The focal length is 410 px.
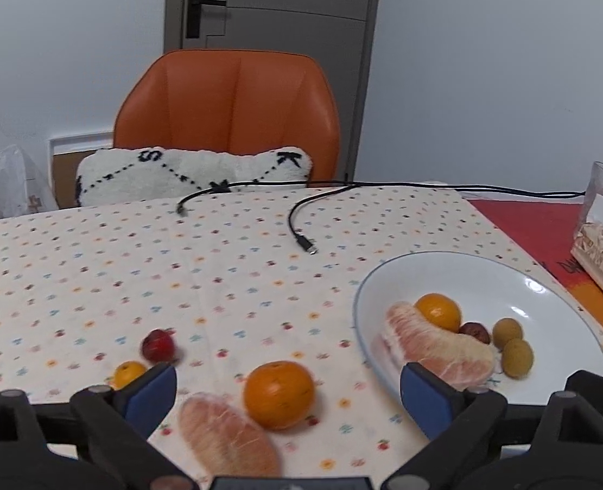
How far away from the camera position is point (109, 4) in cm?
122.6

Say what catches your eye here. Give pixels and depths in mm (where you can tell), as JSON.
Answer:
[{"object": "larger orange mandarin", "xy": [278, 393], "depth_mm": 206}, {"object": "tiny yellow-orange kumquat", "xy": [129, 373]}, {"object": "small orange mandarin", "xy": [438, 311], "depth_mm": 272}, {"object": "dark red date", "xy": [474, 330]}, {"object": "dotted tablecloth", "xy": [51, 290], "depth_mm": 305}, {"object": "peeled pomelo segment", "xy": [436, 349], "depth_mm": 244}]

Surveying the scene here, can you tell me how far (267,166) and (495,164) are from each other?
715mm

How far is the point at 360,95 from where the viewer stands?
1757mm

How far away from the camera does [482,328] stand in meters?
0.275

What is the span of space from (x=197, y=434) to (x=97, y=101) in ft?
5.183

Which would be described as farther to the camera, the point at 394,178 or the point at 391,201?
the point at 394,178

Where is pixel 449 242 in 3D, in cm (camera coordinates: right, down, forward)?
(17.2, -0.4, 44.9)

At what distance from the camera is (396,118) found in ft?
5.082

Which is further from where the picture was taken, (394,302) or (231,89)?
(231,89)

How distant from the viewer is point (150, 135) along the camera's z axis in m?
0.789

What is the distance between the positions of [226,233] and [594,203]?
48.1 centimetres

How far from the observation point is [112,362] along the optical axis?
24.8cm

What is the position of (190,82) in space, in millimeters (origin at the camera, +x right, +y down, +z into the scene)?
(-236, -355, 802)

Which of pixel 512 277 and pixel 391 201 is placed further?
pixel 391 201

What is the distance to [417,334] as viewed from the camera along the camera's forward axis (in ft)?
0.846

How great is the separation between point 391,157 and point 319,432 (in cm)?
151.8

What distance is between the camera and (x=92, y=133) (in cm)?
144.8
